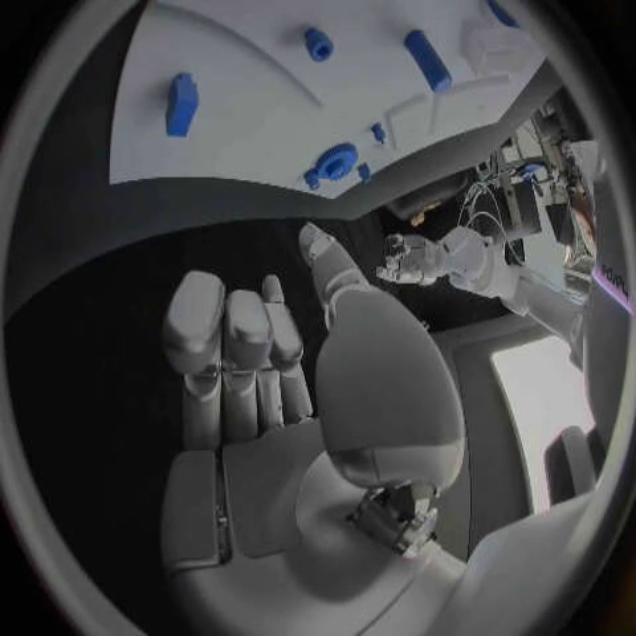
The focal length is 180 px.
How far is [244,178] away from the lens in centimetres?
17.4

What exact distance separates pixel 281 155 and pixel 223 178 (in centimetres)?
6.7

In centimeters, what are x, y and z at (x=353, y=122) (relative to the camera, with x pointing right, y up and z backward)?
(4.4, 17.2, -14.9)

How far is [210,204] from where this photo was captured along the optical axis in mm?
192

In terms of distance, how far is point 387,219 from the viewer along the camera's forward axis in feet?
8.149

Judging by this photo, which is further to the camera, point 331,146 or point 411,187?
point 411,187

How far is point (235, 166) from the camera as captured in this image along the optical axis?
14.7 centimetres

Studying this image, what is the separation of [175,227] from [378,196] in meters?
0.581

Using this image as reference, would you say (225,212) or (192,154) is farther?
(225,212)

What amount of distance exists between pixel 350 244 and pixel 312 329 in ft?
2.743

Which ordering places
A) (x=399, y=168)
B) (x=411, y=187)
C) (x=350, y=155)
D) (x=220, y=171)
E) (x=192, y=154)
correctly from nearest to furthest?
(x=192, y=154), (x=220, y=171), (x=350, y=155), (x=399, y=168), (x=411, y=187)

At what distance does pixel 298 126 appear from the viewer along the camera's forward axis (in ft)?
0.434

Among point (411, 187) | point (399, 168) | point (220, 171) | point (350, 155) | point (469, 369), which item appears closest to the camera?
point (220, 171)

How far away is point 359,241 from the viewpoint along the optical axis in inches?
64.07

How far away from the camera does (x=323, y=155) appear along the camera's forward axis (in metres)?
0.192

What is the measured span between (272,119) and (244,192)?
0.112 metres

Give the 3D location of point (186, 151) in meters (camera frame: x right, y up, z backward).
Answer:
(-0.100, 0.106, -0.096)

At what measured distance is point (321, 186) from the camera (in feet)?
0.942

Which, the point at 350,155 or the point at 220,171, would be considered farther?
the point at 350,155

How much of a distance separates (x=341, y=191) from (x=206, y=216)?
0.278 metres

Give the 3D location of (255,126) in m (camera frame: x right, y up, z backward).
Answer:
(-0.048, 0.128, -0.112)

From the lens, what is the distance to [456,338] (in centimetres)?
223.1

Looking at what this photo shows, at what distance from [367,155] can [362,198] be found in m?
0.279
